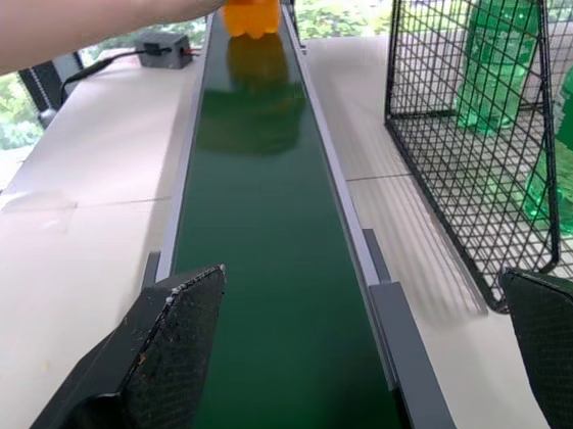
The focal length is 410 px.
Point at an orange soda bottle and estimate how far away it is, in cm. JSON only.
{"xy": [255, 17], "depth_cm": 44.1}
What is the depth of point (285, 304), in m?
0.164
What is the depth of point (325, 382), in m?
0.138
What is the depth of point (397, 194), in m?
0.335
